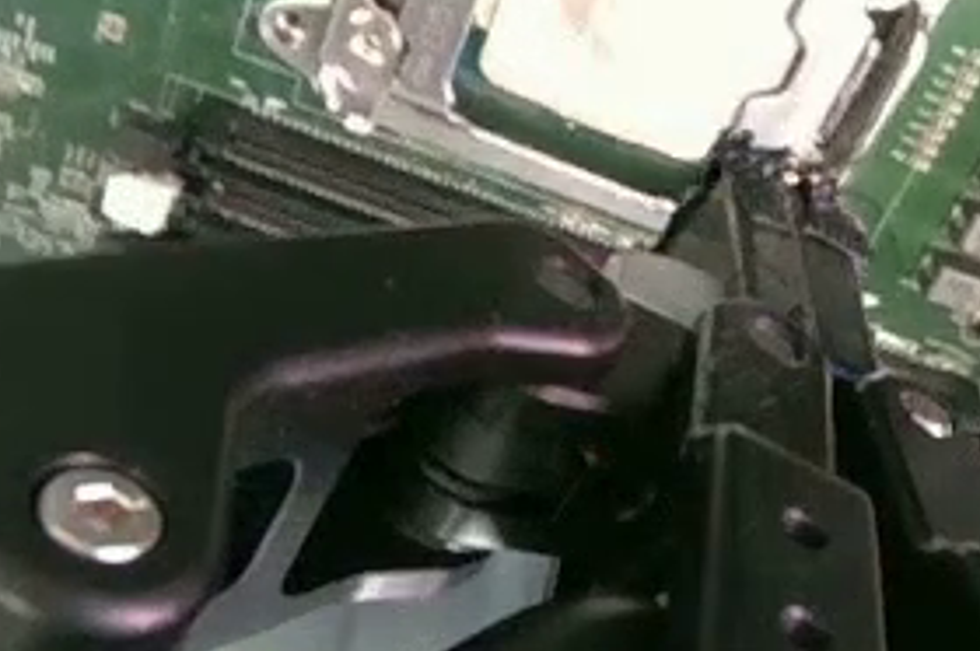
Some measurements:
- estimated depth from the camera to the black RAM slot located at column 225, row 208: 22 centimeters.
